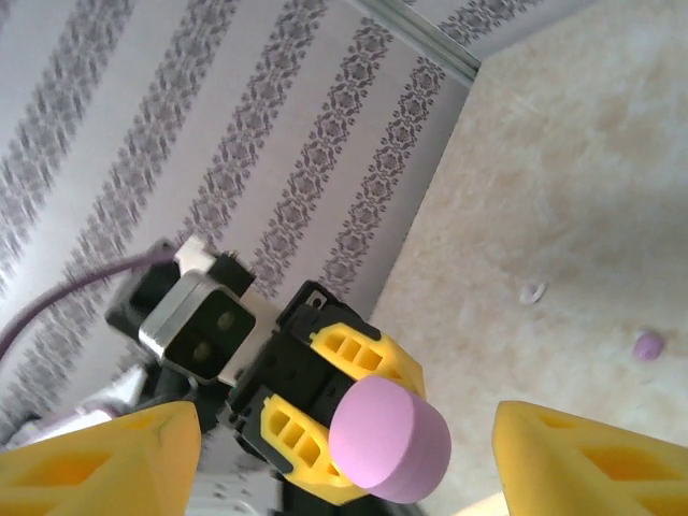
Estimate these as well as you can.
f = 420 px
Question: Robot, is the white earbud @ x=531, y=291 under 0.2 meters from your finger tips? Yes or no?
Answer: no

Question: Which lies nearer to the arm's fingertips, the case @ x=389, y=438 or the purple earbud @ x=647, y=345?
Answer: Nearer: the case

